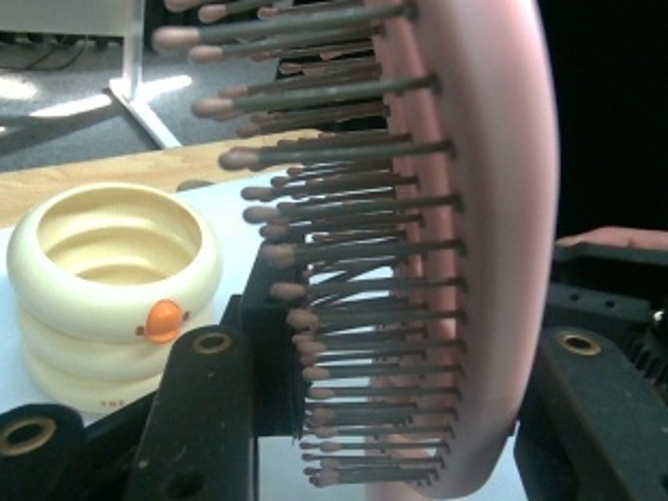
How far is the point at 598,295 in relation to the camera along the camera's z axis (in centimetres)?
16.0

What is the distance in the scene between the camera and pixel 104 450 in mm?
62

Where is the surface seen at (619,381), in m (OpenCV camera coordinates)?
(0.040, 0.018, 0.065)

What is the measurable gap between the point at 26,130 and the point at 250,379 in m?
1.725

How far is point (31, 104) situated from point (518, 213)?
6.220 ft

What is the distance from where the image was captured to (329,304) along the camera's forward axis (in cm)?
7.6

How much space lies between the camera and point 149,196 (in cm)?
26.7

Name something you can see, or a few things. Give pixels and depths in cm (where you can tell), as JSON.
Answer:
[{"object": "cream ringed holder", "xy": [114, 287]}, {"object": "bristles", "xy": [342, 244]}, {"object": "pink brush", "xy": [469, 263], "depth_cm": 6.1}]

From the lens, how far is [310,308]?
0.077m

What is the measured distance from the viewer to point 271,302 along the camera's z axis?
3.13 inches

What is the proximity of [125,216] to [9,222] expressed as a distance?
0.167 m

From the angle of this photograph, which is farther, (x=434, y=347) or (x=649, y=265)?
(x=649, y=265)

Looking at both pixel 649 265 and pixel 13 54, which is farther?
pixel 13 54

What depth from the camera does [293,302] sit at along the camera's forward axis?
7.9 centimetres

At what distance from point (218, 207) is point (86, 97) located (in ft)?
5.178

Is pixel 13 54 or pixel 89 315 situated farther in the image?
pixel 13 54

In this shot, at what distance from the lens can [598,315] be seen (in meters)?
0.151

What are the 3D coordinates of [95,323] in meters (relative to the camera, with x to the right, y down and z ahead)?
(-0.108, 0.033, 0.208)
